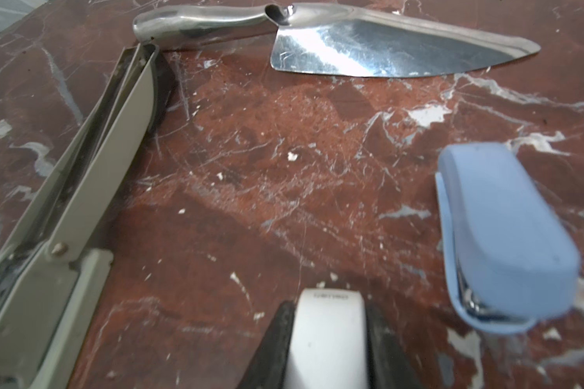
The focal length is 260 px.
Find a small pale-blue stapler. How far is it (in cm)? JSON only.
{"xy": [508, 227], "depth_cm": 7.4}
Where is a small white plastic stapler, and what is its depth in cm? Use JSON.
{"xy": [328, 350], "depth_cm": 7.2}
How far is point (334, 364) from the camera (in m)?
0.069
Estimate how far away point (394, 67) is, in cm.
16.4
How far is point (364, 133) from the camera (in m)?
0.147
